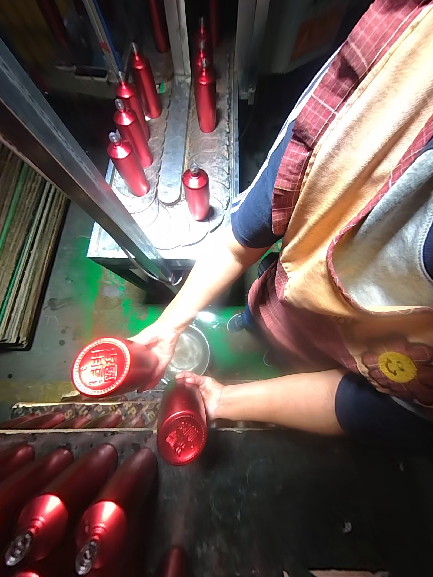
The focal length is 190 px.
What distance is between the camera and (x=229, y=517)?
1.391ft

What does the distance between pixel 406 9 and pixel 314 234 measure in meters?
0.14

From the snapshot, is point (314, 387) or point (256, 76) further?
point (256, 76)

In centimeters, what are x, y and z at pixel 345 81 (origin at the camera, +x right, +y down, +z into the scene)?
(8.8, -14.3, 12.8)

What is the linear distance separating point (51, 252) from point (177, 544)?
164.0 centimetres

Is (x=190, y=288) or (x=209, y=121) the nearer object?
(x=190, y=288)

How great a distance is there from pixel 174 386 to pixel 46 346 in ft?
4.45

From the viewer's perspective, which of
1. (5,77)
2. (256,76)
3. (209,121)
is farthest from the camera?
(256,76)

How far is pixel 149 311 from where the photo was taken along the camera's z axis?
1273mm

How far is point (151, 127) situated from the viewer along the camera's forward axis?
2.793 feet

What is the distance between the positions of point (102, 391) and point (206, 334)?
98.2 centimetres

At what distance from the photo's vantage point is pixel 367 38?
114mm

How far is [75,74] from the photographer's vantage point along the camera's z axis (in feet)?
3.07

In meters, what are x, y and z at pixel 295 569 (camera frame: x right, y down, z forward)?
(0.168, 0.597, 0.395)

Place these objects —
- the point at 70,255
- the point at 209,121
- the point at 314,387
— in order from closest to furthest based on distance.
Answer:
the point at 314,387
the point at 209,121
the point at 70,255

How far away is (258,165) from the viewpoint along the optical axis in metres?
1.50

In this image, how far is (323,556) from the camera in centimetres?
40.6

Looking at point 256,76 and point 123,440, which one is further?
point 256,76

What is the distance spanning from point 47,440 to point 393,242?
2.507 ft

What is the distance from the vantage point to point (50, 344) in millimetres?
1249

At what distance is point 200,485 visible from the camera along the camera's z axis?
1.431ft

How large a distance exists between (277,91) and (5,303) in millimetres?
2070

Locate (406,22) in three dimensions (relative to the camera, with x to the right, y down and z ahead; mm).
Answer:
(112, -158, 110)
